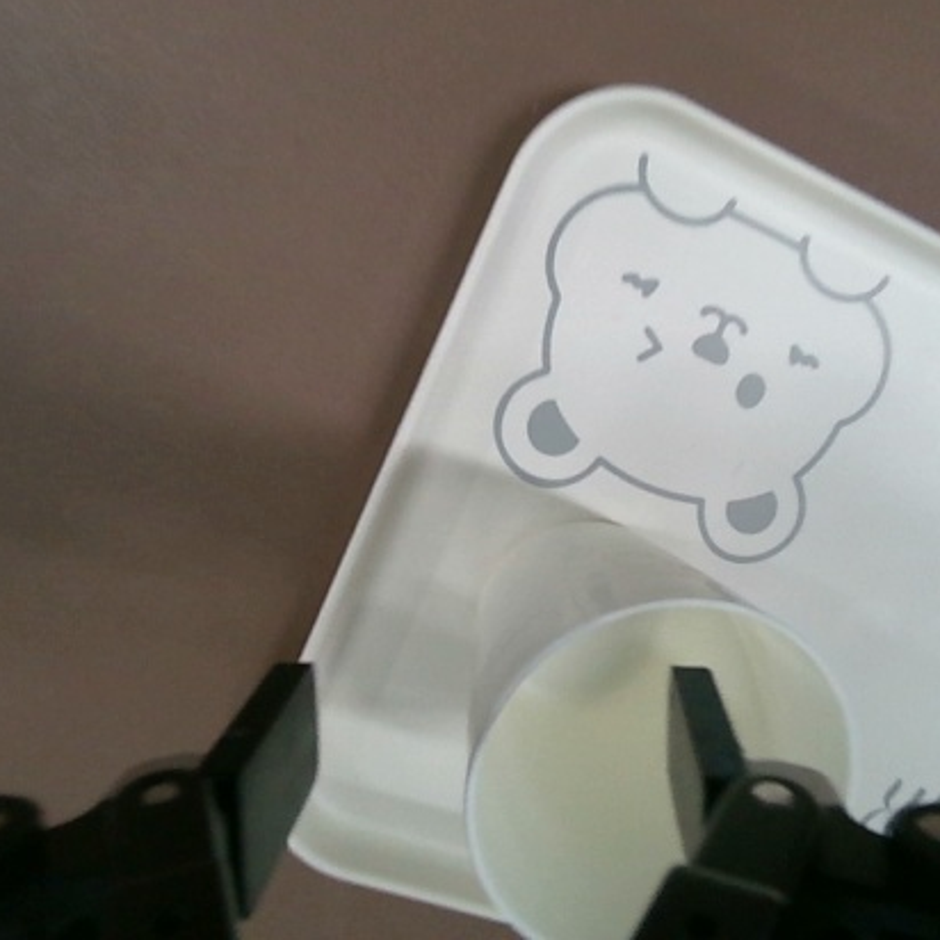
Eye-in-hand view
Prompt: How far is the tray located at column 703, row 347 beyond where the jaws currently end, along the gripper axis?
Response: 77 mm

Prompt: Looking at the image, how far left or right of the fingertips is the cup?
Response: 19 mm right

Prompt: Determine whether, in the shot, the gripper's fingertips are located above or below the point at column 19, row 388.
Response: below

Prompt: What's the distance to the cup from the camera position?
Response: 158 mm

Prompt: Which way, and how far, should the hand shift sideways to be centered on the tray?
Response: 52 mm right

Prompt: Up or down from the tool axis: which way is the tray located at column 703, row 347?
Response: up

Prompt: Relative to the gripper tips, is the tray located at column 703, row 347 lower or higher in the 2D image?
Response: higher

